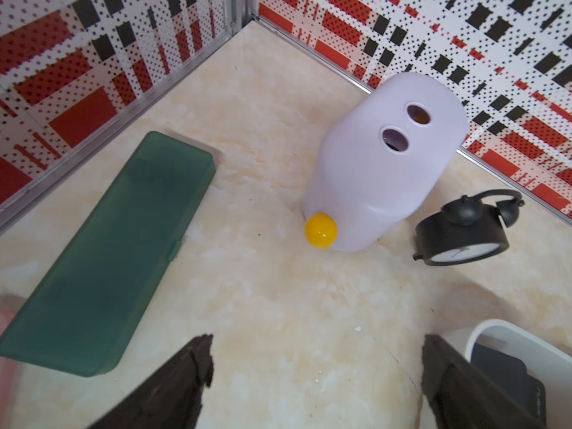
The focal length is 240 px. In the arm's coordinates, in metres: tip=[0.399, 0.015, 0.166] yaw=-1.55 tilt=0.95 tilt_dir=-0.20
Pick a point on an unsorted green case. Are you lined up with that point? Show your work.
Unsorted green case: at (110, 252)
Where the gripper would land if it went straight down: (268, 340)
Error right in the image ≈ -0.137 m
Error up in the image ≈ 0.062 m
Image right, in the arm's axes = (cos(yaw), sin(yaw)) = (cos(-1.55), sin(-1.55)) = (0.021, -1.000)
Image up, in the arm's axes = (-sin(yaw), cos(yaw)) = (1.000, 0.021)
Move = error right × image right + error up × image up = -0.137 × (0.021, -1.000) + 0.062 × (1.000, 0.021) = (0.059, 0.138) m
Goal = tip + move = (0.399, 0.015) + (0.059, 0.138) = (0.458, 0.153) m
Length of the move = √(0.059² + 0.138²) = 0.150 m
Lined up (within 0.02 m)? 0.150 ≥ 0.02, so no
